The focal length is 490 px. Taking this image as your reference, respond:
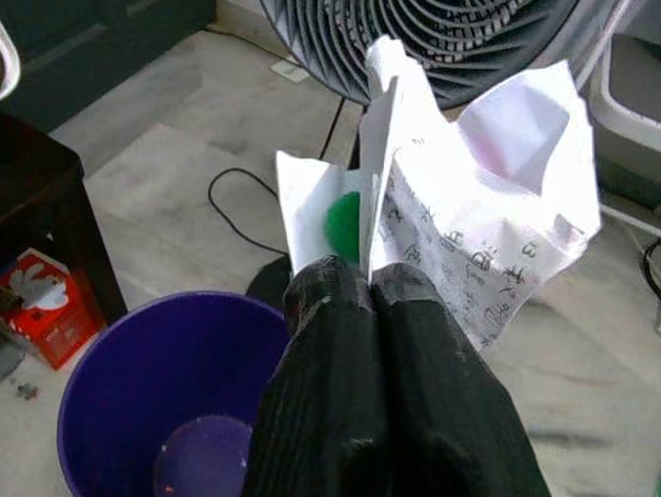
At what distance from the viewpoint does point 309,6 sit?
16.20 inches

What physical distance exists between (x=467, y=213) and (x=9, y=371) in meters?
0.889

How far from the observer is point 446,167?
121mm

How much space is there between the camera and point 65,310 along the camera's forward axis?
0.751m

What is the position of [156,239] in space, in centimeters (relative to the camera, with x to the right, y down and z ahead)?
(-34.5, -1.7, 96.8)

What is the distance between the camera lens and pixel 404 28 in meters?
0.378

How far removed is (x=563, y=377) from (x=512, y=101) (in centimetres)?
94.4

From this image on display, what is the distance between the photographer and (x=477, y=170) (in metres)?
0.122

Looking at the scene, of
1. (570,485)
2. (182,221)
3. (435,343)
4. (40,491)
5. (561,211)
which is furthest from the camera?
(182,221)

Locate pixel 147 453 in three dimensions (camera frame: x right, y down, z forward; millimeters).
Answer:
(-265, 297, 697)

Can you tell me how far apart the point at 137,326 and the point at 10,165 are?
8.26 inches

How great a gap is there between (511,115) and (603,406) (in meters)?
0.969

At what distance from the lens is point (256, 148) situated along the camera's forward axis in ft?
3.816

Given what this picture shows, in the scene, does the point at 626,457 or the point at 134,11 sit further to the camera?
the point at 134,11

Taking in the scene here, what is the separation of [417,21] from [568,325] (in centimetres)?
82.9

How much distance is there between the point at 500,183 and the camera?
0.119 m

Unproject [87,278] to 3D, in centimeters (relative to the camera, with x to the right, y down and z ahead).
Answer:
(-31.9, 4.0, 63.8)

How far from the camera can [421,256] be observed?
121 mm

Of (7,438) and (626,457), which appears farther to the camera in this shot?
(626,457)

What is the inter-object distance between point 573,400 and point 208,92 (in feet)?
3.518

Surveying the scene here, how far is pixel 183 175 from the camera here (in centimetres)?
107.5

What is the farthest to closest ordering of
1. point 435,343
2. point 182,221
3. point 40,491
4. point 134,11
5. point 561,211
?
point 134,11 → point 182,221 → point 40,491 → point 561,211 → point 435,343

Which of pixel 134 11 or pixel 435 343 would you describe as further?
pixel 134 11
